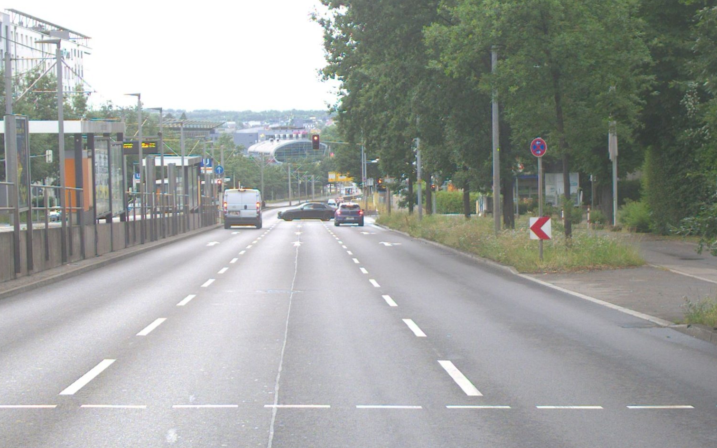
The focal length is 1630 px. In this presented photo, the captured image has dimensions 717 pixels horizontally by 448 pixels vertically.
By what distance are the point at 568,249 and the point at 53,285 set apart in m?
13.1

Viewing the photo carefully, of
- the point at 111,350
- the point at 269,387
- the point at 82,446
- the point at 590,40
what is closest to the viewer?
the point at 82,446

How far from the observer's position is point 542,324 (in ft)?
70.1

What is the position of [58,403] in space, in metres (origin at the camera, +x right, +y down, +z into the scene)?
(-2.35, 1.40, 12.68)

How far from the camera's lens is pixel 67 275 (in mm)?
32088

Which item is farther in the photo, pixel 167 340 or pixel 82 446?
pixel 167 340

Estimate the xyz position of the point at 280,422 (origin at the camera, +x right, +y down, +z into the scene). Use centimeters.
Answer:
(-57, 142, 1175)

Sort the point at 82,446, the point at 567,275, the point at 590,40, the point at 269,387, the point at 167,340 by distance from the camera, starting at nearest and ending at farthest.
the point at 82,446 → the point at 269,387 → the point at 167,340 → the point at 567,275 → the point at 590,40

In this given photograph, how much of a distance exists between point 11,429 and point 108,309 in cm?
1239

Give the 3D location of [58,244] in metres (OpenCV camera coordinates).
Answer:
(-6.41, 0.44, 34.61)

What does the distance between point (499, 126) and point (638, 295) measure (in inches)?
883

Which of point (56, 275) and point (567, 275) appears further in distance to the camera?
point (567, 275)

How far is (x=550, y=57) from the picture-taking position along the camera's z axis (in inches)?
1486

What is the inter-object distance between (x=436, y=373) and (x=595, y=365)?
1.87m

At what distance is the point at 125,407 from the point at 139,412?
35 centimetres

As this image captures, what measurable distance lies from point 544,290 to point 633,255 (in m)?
8.58

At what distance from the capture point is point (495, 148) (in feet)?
160

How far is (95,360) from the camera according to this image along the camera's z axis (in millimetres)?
16223

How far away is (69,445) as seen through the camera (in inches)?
414

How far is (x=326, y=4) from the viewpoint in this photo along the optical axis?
163ft

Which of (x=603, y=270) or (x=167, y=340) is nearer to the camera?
(x=167, y=340)

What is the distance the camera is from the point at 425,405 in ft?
42.0

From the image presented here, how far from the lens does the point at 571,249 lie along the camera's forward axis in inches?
1493
